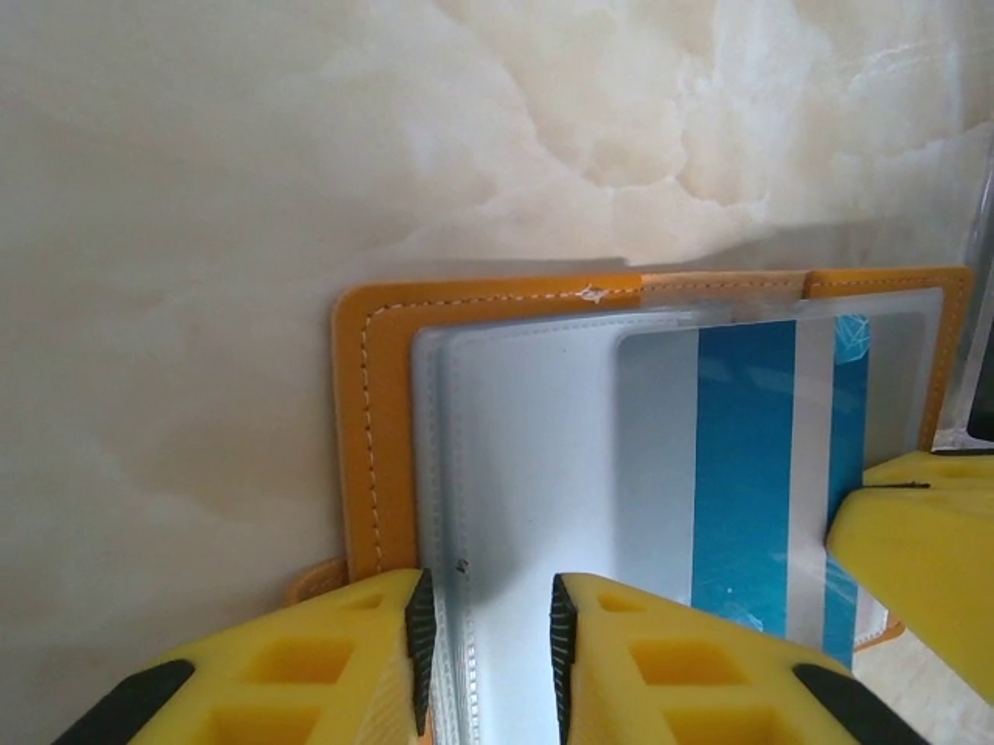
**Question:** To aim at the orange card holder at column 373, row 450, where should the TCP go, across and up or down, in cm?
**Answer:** left by 1.7 centimeters, up by 2.4 centimeters

